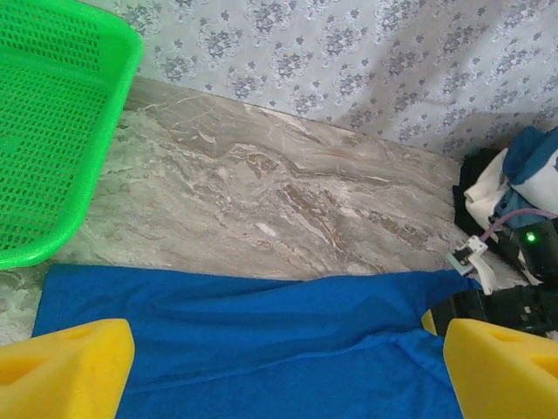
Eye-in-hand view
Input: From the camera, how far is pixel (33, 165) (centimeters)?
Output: 42 centimeters.
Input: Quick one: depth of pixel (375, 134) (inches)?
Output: 28 inches.
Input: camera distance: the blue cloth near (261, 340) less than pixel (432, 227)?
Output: Yep.
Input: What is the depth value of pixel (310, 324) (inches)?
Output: 18 inches.
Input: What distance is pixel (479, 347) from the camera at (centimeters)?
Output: 8 centimeters.
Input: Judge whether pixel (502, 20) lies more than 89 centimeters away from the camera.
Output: Nope.
